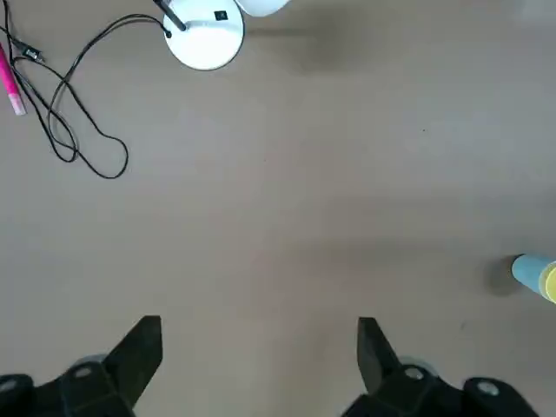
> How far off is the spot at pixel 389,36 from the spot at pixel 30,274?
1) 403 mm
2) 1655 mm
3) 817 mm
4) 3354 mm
3
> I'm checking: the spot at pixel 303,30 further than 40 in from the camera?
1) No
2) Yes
1
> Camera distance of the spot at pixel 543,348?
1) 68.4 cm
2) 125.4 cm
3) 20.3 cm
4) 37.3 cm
1
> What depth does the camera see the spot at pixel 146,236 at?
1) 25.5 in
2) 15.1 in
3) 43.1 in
1
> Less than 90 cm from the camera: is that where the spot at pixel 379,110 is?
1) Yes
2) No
1
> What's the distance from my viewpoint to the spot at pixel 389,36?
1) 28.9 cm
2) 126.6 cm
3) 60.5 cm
3
